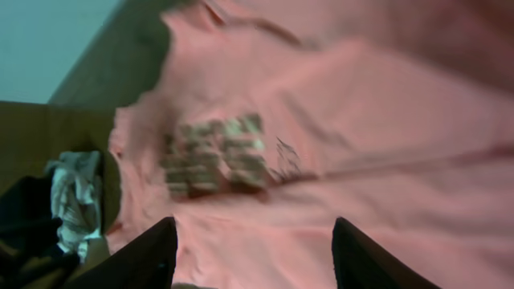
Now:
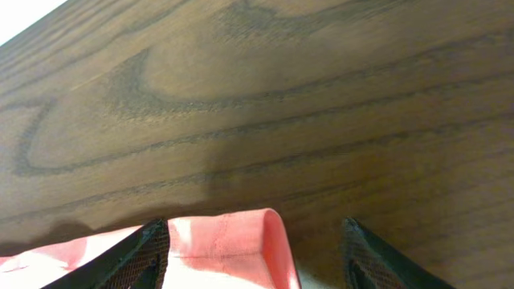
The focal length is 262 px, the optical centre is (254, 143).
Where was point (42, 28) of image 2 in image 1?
out of view
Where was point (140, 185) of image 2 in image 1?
out of view
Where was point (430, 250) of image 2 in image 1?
out of view
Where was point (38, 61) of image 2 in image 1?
out of view
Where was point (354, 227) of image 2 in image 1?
on the gripper
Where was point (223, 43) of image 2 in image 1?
out of view
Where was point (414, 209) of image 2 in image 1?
out of view
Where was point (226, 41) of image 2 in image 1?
out of view
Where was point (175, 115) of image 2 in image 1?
out of view
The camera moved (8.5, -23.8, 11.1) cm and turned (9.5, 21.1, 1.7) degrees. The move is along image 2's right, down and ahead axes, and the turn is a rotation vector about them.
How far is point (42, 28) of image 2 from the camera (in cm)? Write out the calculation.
Same point in image 1: out of view, so can't triangulate
Estimated depth ≈ 17.6 cm
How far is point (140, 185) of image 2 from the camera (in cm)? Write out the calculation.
Same point in image 1: out of view, so can't triangulate
Estimated depth ≈ 13.4 cm
